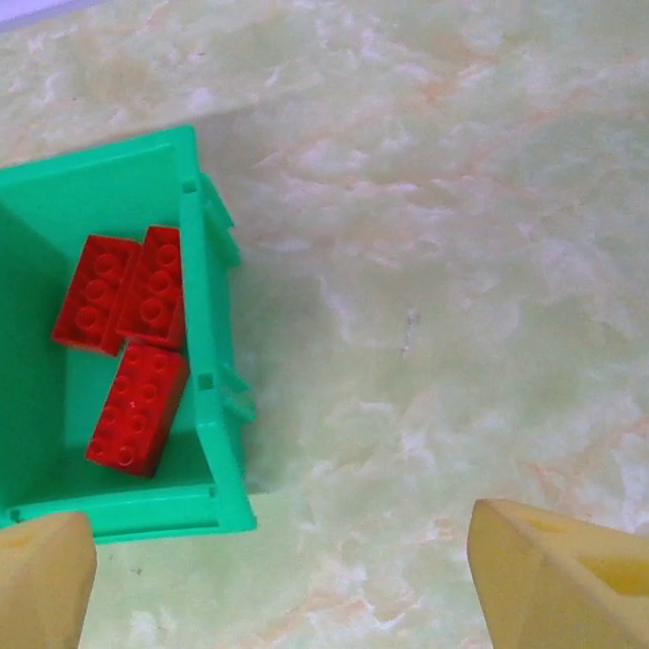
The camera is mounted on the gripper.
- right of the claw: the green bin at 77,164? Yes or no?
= No.
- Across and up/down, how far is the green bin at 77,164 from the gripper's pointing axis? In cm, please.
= left 9.4, up 3.7
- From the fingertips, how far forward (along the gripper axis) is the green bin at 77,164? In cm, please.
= 19.0
